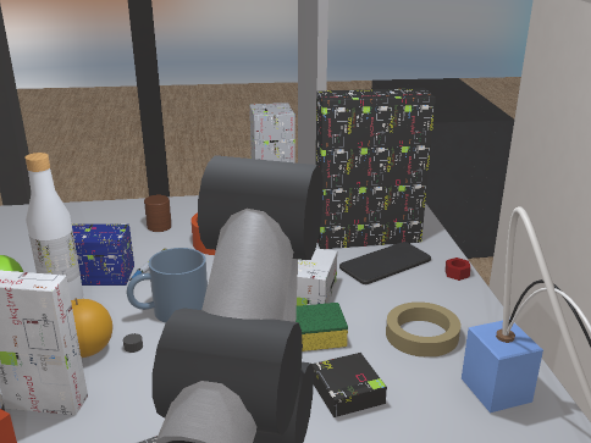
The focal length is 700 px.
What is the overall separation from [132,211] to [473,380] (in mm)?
777

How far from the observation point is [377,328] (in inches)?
40.53

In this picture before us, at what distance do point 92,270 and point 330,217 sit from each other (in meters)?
0.402

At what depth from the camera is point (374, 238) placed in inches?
49.63

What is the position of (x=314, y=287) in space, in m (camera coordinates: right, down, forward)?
(0.028, 0.099, 1.051)

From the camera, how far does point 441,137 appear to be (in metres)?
2.689

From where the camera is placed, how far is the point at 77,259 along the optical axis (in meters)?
1.093

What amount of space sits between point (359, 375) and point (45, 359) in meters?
0.377

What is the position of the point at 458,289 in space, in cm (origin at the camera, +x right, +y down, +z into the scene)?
(26.5, 11.1, 112.9)

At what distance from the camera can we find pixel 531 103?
2.181 metres

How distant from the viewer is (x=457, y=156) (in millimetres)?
2734

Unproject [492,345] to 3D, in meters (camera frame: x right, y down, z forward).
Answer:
(0.242, 0.152, 0.845)

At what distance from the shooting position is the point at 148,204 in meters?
1.294

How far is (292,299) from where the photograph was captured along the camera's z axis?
63.1cm

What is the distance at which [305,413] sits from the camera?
2.225 ft
